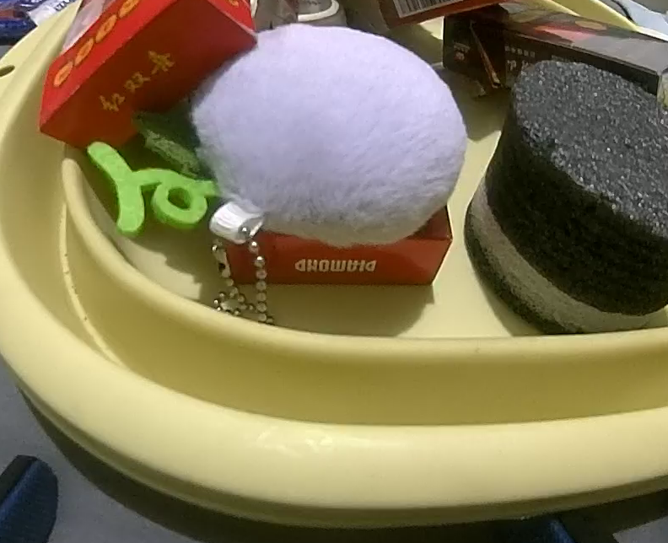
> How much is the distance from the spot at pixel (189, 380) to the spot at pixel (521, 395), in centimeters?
6.1 cm
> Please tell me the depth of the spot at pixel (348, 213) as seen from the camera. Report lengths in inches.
3.7 in
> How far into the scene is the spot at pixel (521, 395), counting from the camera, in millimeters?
88 mm
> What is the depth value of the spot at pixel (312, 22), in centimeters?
16.6 cm
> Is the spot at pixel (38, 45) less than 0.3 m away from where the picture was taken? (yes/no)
yes
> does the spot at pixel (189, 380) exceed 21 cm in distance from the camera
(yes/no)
no
